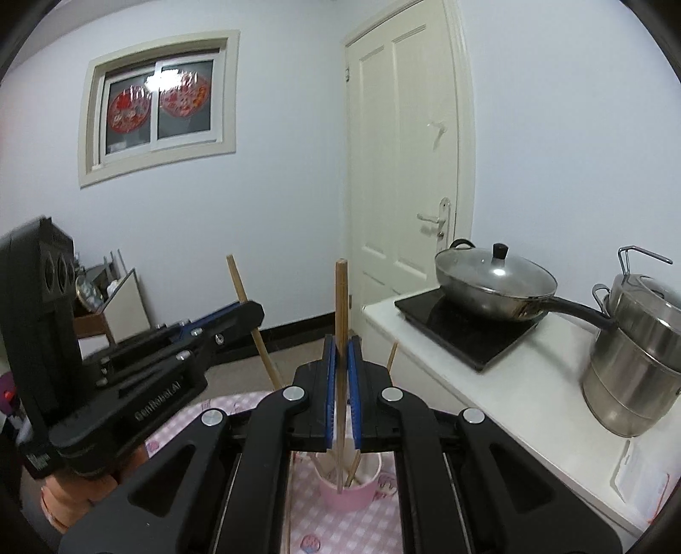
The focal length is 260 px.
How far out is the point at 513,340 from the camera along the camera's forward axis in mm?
442

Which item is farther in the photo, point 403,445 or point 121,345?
point 121,345

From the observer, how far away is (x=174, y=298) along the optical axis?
1408 millimetres

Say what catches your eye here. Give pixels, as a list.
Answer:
- pink cup (349,486)

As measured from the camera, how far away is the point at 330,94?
1.395m

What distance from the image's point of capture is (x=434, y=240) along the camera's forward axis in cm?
104.3

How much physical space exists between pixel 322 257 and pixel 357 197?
473mm

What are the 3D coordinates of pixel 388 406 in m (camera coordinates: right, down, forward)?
(0.015, 0.040, 0.074)

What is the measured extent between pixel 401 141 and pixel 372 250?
2.097 feet

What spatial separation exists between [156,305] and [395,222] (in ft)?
4.897

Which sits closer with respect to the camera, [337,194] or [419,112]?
[419,112]

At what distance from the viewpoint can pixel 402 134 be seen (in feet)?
3.454

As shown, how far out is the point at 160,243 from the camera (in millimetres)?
1273

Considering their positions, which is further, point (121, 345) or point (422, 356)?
point (422, 356)

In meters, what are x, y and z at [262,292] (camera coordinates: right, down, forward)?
(-0.505, 0.096, 1.670)

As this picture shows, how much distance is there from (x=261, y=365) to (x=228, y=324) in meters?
1.600

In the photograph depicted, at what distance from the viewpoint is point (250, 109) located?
4.078 feet

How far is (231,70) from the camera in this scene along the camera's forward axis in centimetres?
109.4
